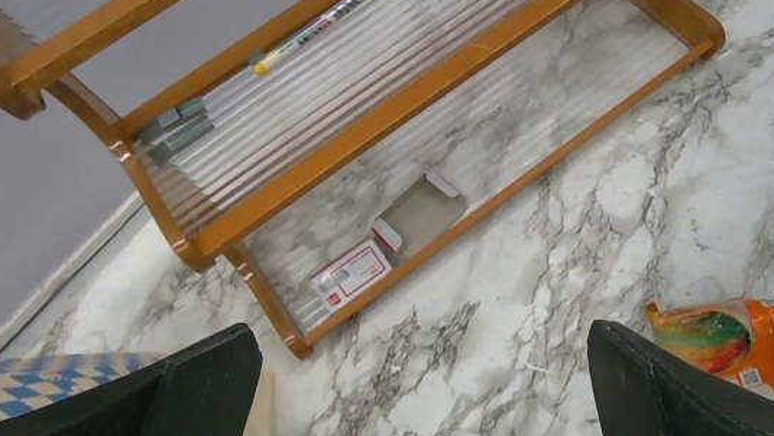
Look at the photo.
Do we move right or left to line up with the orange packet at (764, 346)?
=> right
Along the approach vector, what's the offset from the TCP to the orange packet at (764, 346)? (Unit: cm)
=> 12.1
